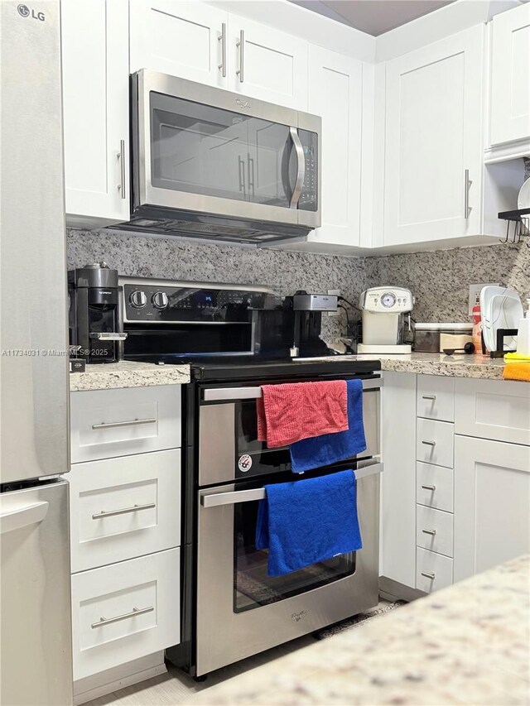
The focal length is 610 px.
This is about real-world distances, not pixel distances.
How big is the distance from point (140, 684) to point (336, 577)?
28.3 inches

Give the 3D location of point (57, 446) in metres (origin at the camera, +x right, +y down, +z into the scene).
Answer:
(-0.42, 0.19, 1.25)

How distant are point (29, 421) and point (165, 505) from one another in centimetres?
65

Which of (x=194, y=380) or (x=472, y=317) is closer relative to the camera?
(x=194, y=380)

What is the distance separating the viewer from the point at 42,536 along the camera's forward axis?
1.24 metres

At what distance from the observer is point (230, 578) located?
1.81m

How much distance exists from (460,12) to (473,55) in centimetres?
17

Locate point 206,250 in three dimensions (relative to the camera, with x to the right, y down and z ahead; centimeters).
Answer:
(-24, -42, 251)

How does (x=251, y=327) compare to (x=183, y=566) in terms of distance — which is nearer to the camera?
(x=183, y=566)

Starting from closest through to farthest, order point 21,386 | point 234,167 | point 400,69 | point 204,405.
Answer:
point 21,386 → point 204,405 → point 234,167 → point 400,69

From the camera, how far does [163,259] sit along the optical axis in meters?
2.38

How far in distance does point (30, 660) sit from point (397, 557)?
1.42m

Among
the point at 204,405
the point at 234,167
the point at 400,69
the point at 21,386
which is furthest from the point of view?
the point at 400,69

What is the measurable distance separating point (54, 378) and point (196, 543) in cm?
76

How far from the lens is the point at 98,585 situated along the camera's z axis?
163 cm

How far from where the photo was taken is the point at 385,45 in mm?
2627

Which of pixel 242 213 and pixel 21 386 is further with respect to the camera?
pixel 242 213

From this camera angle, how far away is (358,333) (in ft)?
9.66

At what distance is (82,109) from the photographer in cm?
190

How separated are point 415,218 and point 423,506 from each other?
1.18 metres

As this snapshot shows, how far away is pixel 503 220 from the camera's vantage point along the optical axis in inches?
95.0

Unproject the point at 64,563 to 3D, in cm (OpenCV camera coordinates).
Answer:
(-42, 44, 127)

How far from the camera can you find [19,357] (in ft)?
3.86
